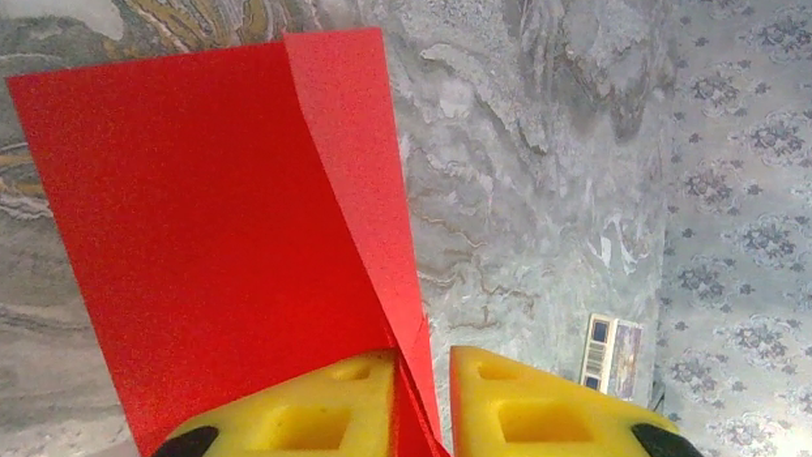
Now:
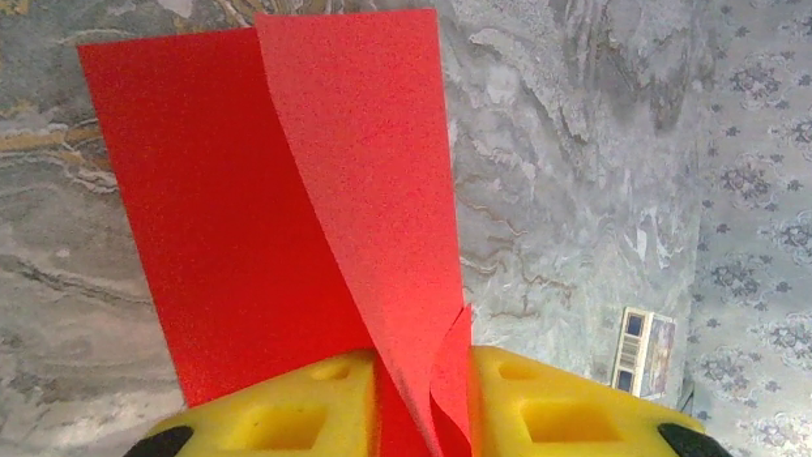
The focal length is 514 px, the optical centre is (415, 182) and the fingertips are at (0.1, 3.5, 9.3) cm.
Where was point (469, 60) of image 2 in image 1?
[420, 76]
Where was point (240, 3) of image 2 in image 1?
[175, 24]
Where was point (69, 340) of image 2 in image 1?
out of view
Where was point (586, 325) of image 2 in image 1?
[551, 334]
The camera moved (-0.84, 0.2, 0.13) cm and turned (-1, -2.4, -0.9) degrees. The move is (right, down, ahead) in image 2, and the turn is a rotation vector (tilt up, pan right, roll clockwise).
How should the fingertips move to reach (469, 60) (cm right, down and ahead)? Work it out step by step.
Same point in image 1: (420, 76)
Lens distortion: small
With the camera's turn undone = (420, 76) rotated by (1, 2.4, 0.9) degrees = (443, 67)
Shift in x = 443 - 469 = -26 px
Pixels from centre = 443 - 415 = 28 px
Depth = (focal length × move right - pixels from centre × move ahead) / shift = (514 × (-0.84) - 28 × 0.13) / (-26) = (-431.76 - 3.64) / (-26) = -435.4 / (-26) = 16.7 cm
Right of the camera = (x - centre x) × depth / focal length = (469 - 415) × 16.7 / 514 = 1.8 cm
Down from the camera = (y - centre y) × depth / focal length = (60 - 182) × 16.7 / 514 = -4.0 cm
Offset = (right, down, depth) - fingertips = (1.8, -4.0, 16.7) - (0.1, 3.5, 9.3) = (1.7, -7.5, 7.4) cm
Between the fingers? no
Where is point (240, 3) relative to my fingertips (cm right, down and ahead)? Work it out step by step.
Same point in image 1: (175, 24)
Lens distortion: small
With the camera's turn undone = (175, 24) rotated by (1, 2.4, 0.9) degrees = (202, 14)
Shift in x = 202 - 240 = -38 px
Pixels from centre = 202 - 415 = -213 px
Depth = (focal length × move right - pixels from centre × move ahead) / shift = (514 × (-0.84) - (-213) × 0.13) / (-38) = (-431.76 - (-27.69)) / (-38) = -404.07 / (-38) = 10.6 cm
Right of the camera = (x - centre x) × depth / focal length = (240 - 415) × 10.6 / 514 = -3.6 cm
Down from the camera = (y - centre y) × depth / focal length = (3 - 182) × 10.6 / 514 = -3.7 cm
Offset = (right, down, depth) - fingertips = (-3.6, -3.7, 10.6) - (0.1, 3.5, 9.3) = (-3.7, -7.2, 1.3) cm
Between the fingers? no
